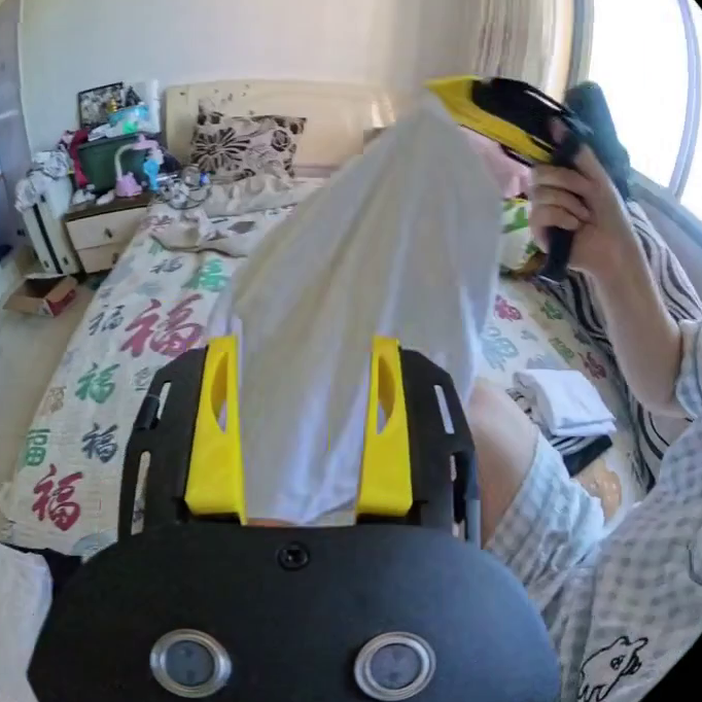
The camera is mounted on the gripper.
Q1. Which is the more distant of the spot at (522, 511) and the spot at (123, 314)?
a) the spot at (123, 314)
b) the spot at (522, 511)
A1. a

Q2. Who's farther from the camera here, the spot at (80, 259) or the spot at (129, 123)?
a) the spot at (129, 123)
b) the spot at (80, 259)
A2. b

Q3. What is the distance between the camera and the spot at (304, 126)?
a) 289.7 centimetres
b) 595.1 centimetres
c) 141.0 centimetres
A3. c

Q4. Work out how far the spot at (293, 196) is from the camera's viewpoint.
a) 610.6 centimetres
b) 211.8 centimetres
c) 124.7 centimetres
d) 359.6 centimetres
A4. c

